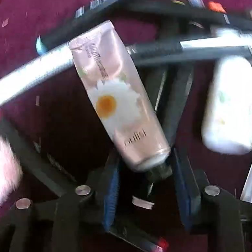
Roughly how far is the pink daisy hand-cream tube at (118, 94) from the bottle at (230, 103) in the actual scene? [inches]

2.7 in

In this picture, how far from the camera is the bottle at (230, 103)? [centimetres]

11.7 cm

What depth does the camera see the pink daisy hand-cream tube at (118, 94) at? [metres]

0.104 m

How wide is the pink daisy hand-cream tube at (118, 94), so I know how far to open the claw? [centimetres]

2.9 cm

